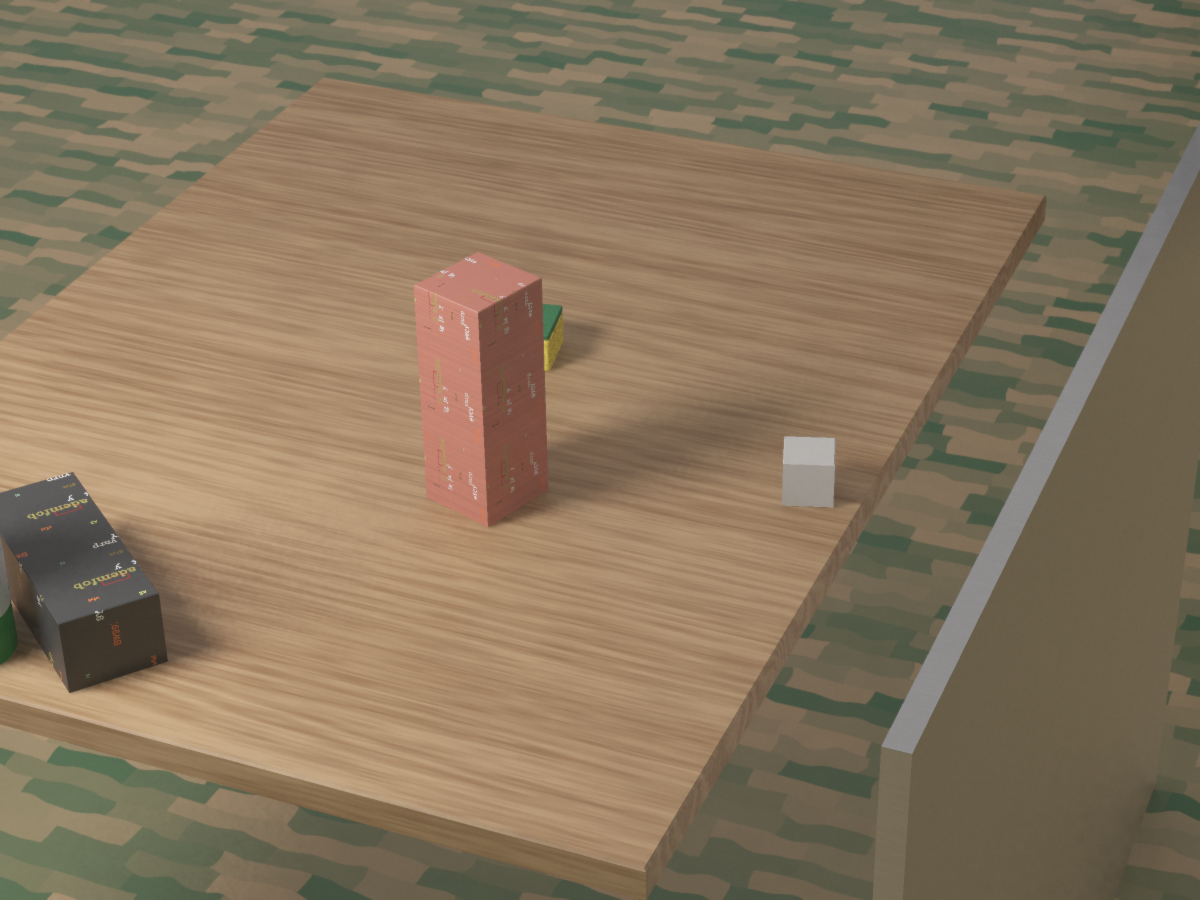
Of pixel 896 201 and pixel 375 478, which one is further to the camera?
pixel 896 201

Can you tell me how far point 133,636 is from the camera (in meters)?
1.911

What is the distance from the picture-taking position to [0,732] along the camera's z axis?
3.026 m

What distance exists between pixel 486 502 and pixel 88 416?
40.5 cm

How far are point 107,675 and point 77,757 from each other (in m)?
1.112

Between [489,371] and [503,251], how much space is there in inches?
19.70

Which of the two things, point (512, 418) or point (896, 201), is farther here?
point (896, 201)

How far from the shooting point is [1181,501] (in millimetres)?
2616

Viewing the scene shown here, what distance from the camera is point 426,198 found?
259.9cm

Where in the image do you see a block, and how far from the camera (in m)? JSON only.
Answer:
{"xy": [808, 472], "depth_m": 2.087}

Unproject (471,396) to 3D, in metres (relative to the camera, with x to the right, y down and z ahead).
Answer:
(-0.103, -0.043, 2.028)

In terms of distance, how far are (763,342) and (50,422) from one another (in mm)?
647

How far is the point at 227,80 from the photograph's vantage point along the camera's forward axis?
462.4 centimetres

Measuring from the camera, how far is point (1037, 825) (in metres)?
2.124

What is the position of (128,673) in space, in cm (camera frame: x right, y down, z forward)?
(-35.8, 16.9, 192.5)

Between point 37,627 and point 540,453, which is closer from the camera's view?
point 37,627

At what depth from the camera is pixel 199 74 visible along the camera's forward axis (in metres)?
4.649

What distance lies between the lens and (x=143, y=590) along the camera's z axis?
190.7cm
